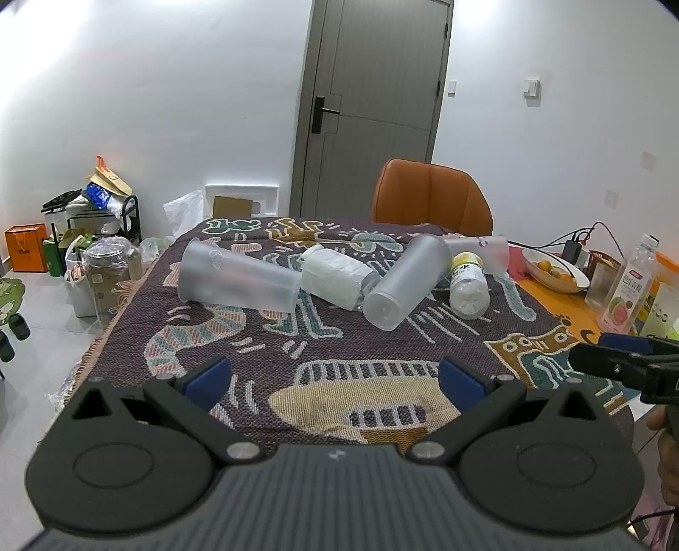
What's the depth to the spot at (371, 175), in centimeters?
192.4

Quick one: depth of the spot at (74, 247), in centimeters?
132.8

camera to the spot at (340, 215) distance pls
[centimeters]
201.5

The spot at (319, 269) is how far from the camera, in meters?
0.421

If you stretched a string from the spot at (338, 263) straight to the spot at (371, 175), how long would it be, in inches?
65.1

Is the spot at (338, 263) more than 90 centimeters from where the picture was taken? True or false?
False

